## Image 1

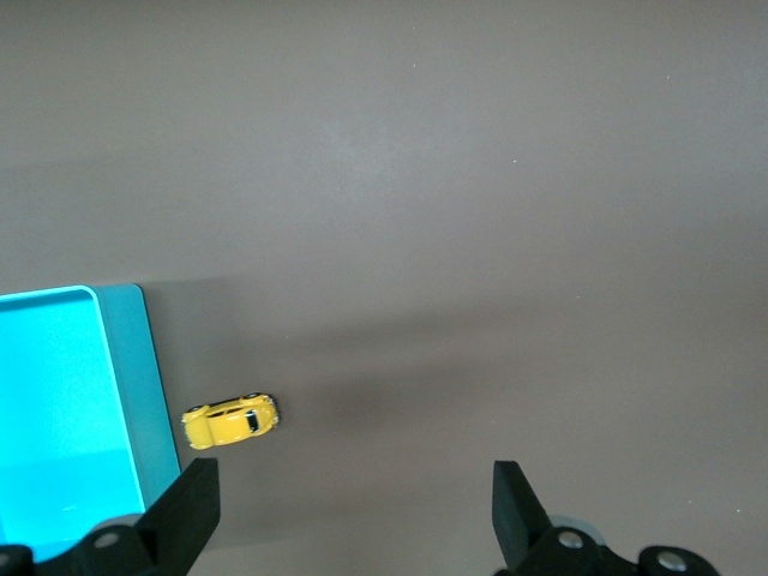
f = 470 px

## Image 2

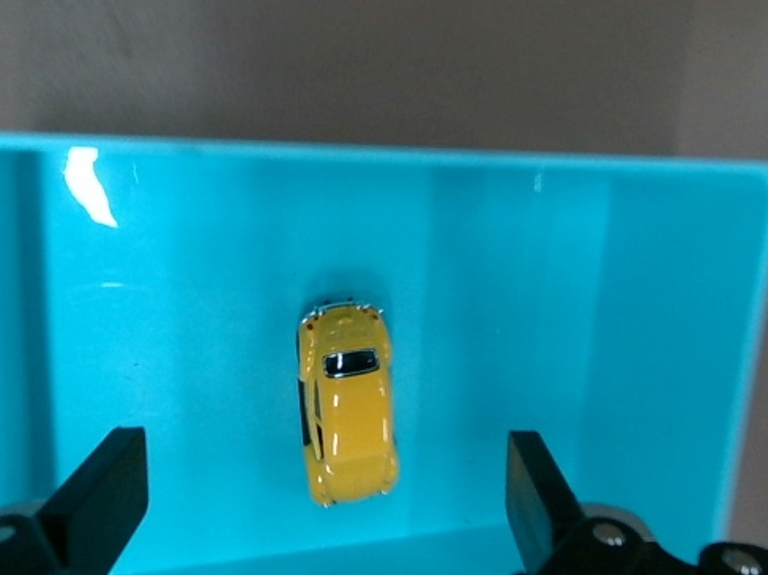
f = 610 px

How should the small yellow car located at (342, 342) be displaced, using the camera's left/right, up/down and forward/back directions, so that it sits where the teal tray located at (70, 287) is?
0.123m to the left, 0.025m up, 0.004m back
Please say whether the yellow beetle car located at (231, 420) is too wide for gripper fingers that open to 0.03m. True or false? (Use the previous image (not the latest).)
True
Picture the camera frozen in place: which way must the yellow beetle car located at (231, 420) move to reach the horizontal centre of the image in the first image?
Right
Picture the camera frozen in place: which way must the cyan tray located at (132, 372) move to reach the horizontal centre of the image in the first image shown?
Right
